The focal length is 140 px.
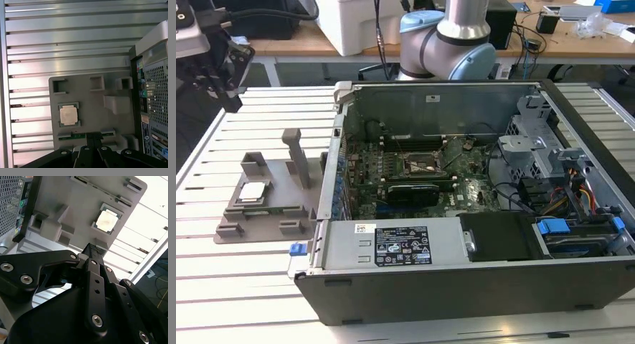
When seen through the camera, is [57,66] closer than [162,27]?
No

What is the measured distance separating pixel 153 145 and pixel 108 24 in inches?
13.09

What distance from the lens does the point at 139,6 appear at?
38.5 centimetres

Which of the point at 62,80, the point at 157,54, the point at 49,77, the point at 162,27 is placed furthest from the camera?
the point at 49,77

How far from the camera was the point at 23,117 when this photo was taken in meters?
0.365

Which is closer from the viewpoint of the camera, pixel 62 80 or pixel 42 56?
pixel 62 80

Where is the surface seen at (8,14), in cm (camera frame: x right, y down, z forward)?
(-20.5, -19.0, 37.8)

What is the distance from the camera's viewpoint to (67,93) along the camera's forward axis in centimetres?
36.3

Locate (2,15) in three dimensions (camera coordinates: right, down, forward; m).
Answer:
(-0.222, -0.186, 0.376)

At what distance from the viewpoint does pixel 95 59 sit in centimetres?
37.6

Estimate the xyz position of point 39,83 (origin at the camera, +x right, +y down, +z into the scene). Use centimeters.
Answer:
(-11.9, 0.0, 37.0)

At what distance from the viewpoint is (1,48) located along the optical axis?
1.231 ft

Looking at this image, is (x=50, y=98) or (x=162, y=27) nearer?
(x=162, y=27)

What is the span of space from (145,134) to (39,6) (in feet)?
1.455

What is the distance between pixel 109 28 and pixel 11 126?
1.224 feet

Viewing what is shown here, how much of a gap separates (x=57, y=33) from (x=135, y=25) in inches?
8.45

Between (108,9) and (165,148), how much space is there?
361 mm

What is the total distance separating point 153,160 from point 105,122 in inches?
10.32

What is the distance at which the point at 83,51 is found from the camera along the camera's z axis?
14.84 inches

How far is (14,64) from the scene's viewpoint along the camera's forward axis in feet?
1.217

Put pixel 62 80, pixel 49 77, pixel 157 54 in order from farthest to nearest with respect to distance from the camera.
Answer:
pixel 49 77 > pixel 62 80 > pixel 157 54

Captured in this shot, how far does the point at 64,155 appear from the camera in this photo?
0.106m

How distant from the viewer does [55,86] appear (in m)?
0.338
